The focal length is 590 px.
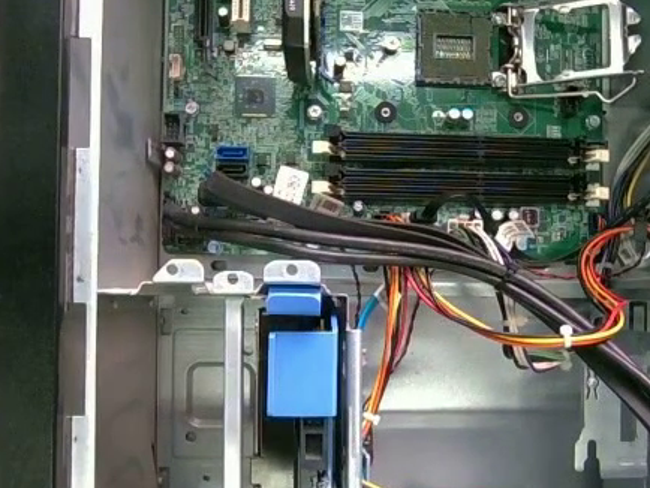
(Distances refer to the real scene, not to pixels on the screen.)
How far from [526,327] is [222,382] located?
0.170 m

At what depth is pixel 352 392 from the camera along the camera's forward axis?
189mm

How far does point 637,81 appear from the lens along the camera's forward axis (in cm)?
31.3

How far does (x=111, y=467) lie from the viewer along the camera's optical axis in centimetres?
24.6

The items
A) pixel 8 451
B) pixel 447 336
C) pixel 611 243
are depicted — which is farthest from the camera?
pixel 447 336

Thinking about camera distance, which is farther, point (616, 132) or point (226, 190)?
point (616, 132)

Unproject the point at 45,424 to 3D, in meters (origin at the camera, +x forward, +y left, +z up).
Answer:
(0.163, 0.076, -0.049)

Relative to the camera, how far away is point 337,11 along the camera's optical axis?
1.112 feet

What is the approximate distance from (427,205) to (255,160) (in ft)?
0.319

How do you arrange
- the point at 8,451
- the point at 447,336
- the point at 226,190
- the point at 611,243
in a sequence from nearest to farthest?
the point at 8,451, the point at 226,190, the point at 611,243, the point at 447,336

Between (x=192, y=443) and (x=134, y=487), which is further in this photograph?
(x=192, y=443)

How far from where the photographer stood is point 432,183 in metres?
0.323

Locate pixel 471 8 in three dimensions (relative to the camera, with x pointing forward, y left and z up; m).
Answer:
(0.338, -0.083, 0.133)

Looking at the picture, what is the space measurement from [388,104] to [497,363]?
0.529ft

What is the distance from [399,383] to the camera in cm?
33.6

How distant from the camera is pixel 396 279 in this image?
268mm

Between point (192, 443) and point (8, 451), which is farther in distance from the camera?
point (192, 443)

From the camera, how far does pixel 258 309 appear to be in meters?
0.200

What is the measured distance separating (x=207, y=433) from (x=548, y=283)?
0.210 m

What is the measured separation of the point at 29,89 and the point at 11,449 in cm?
9.9

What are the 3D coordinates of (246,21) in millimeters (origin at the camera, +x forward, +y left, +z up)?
(323, 41, 117)

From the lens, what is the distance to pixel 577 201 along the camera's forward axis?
32.9 cm

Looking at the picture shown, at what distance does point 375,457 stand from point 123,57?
0.243 m
